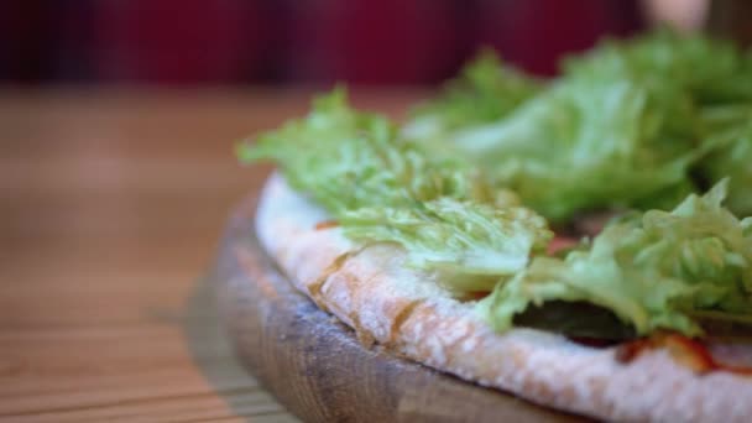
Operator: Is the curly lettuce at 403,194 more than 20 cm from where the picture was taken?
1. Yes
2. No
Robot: 1
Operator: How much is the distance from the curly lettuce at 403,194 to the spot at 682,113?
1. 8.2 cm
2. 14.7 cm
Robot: 2
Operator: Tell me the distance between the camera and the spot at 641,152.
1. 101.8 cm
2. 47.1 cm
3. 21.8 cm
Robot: 2
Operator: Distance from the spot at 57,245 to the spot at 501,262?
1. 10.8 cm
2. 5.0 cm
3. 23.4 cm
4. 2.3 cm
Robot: 3
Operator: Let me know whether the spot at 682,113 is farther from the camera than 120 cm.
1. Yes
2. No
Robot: 2
